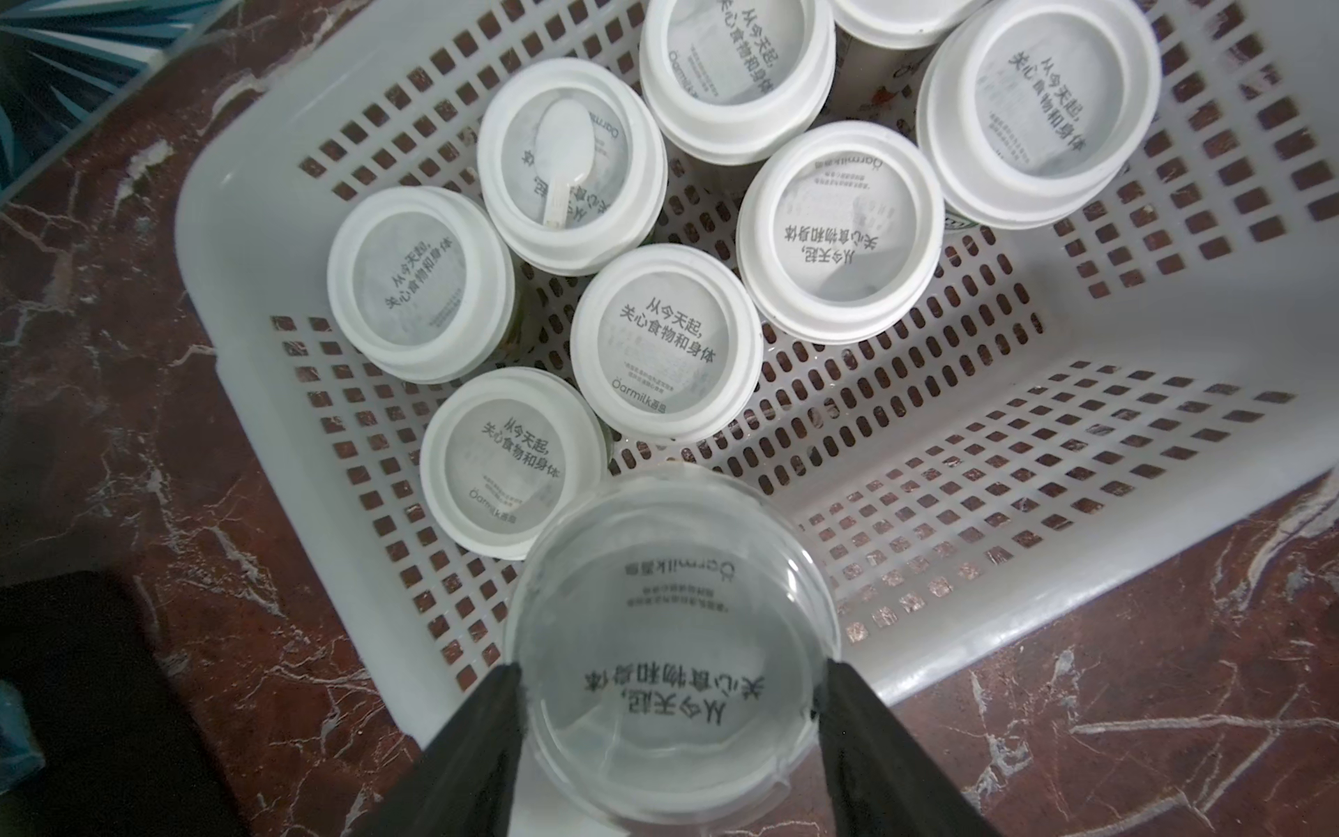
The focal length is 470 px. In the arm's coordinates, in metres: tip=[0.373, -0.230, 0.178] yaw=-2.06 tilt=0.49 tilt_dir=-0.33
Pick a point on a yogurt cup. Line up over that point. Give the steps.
Yogurt cup: pixel (667, 329)
Spot straight below the gripper: (668, 682)
Gap right in the image ≈ -0.007 m
Gap up in the image ≈ 0.081 m
Image right, in the arm's axes = (cos(yaw), sin(yaw)) = (cos(-2.06), sin(-2.06)) = (-0.470, -0.883)
Image up, in the arm's axes = (-sin(yaw), cos(yaw)) = (0.883, -0.470)
Move = gap right · image right + gap up · image up = -0.007 · (-0.470, -0.883) + 0.081 · (0.883, -0.470) = (0.075, -0.032) m
Goal = tip + move = (0.373, -0.230) + (0.075, -0.032) = (0.448, -0.262) m
Length of the move = √(0.075² + (-0.032)²) = 0.082 m
Lined up before the move (within 0.02 m)? 0.082 ≥ 0.02, so no
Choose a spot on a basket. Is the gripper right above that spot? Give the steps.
Basket: pixel (1095, 399)
Spot straight below the gripper: (668, 682)
Gap right in the image ≈ 0.165 m
Gap up in the image ≈ 0.056 m
Image right, in the arm's axes = (cos(yaw), sin(yaw)) = (cos(-2.06), sin(-2.06)) = (-0.470, -0.883)
Image up, in the arm's axes = (-sin(yaw), cos(yaw)) = (0.883, -0.470)
Move = gap right · image right + gap up · image up = 0.165 · (-0.470, -0.883) + 0.056 · (0.883, -0.470) = (-0.028, -0.172) m
Goal = tip + move = (0.373, -0.230) + (-0.028, -0.172) = (0.345, -0.402) m
Length of the move = √((-0.028)² + (-0.172)²) = 0.174 m
Lined up (within 0.02 m)? 0.174 ≥ 0.02, so no
